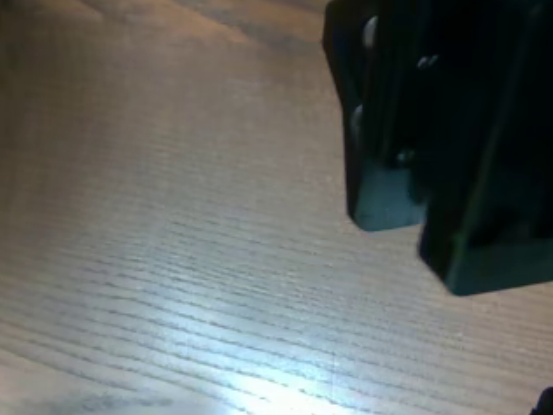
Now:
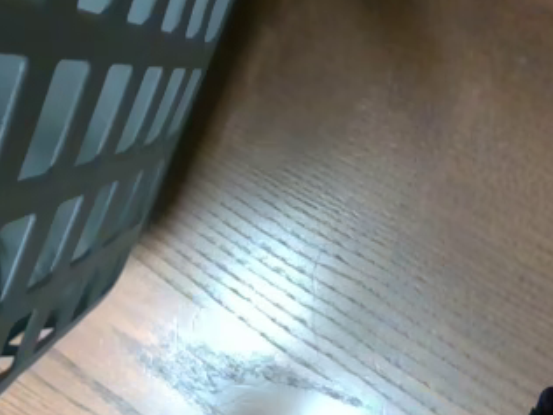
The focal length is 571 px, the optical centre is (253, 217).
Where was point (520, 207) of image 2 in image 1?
[230, 195]
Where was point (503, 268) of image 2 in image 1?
[236, 248]
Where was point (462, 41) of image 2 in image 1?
[139, 78]
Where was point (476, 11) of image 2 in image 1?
[141, 53]
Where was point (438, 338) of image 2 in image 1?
[210, 324]
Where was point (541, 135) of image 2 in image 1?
[224, 134]
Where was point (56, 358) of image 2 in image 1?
out of view
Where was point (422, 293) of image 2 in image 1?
[183, 290]
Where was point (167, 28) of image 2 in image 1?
out of view
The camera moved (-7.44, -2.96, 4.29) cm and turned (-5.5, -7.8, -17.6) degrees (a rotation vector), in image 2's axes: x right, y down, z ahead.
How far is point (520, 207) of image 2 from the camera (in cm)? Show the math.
Same point in image 1: (230, 195)
Lens distortion: small
Without the rotation = (230, 195) rotated by (5.5, 7.8, 17.6) degrees = (323, 146)
Parallax in x = 323 - 520 = -197 px
Pixels from centre = 323 - 253 = 70 px
Depth = (focal length · move right - pixels from centre · move ahead) / parallax = (571 · (-7.44) - 70 · 4.29) / (-197) = (-4248.24 - 300.3) / (-197) = -4548.54 / (-197) = 23.1 cm
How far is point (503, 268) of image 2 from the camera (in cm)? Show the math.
Same point in image 1: (236, 248)
Lens distortion: small
Without the rotation = (236, 248) rotated by (5.5, 7.8, 17.6) degrees = (313, 199)
Parallax in x = 313 - 503 = -190 px
Pixels from centre = 313 - 253 = 60 px
Depth = (focal length · move right - pixels from centre · move ahead) / parallax = (571 · (-7.44) - 60 · 4.29) / (-190) = (-4248.24 - 257.4) / (-190) = -4505.64 / (-190) = 23.7 cm
